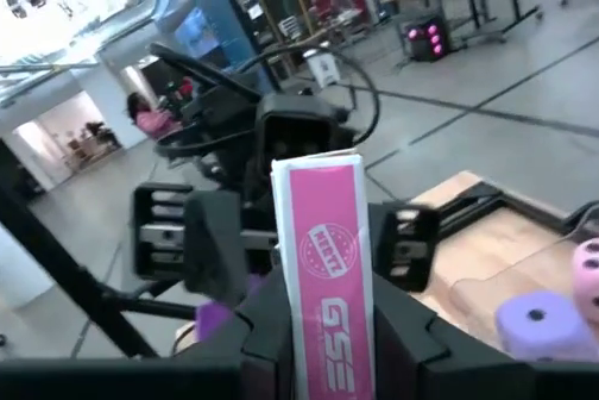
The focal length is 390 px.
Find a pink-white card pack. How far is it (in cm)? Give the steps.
Location: (317, 182)
Edges: (288, 297), (371, 289)
Apparent size = sqrt((371 - 288)^2 + (297 - 289)^2) = 83 px
Real size ≈ 1.7 cm
Depth = focal length * real size / apparent size = 390 * 1.7 / 83 = 8.0 cm
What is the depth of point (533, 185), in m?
2.15
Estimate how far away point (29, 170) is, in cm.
545.1
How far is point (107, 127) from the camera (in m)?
5.73
